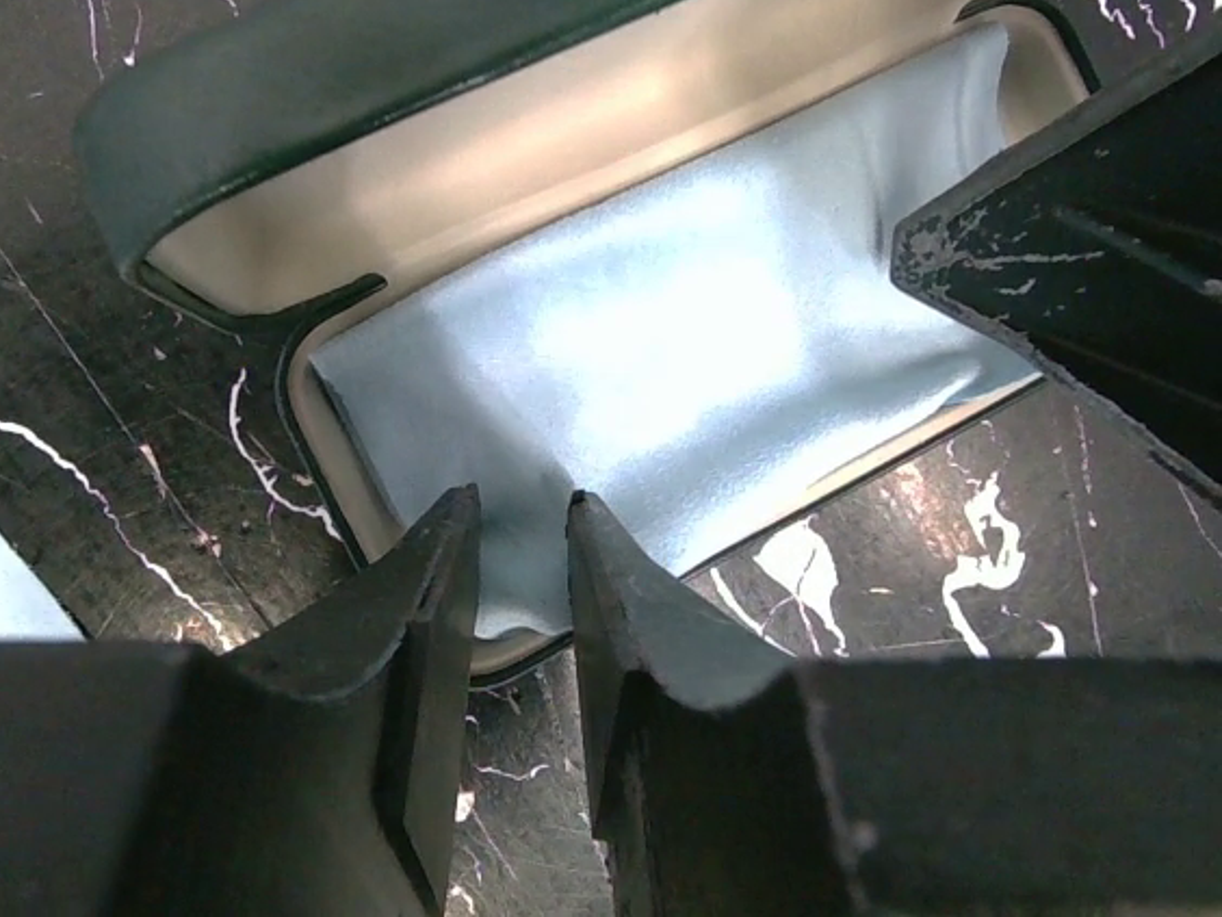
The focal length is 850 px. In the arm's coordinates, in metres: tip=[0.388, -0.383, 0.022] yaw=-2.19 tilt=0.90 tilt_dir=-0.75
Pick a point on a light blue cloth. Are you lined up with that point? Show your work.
Light blue cloth: at (690, 347)
Going straight down, the gripper lands at: (517, 512)
Gap right in the image ≈ 0.032 m
Gap up in the image ≈ 0.030 m
Image right, in the arm's axes = (cos(yaw), sin(yaw)) = (cos(-2.19), sin(-2.19)) = (-0.580, -0.814)
Image up, in the arm's axes = (-sin(yaw), cos(yaw)) = (0.814, -0.580)
Move = gap right × image right + gap up × image up = 0.032 × (-0.580, -0.814) + 0.030 × (0.814, -0.580) = (0.006, -0.043) m
Target = tip + move = (0.388, -0.383) + (0.006, -0.043) = (0.394, -0.426) m
Distance to move = √(0.006² + (-0.043)²) = 0.043 m
Lined up (within 0.02 m)? 0.043 ≥ 0.02, so no
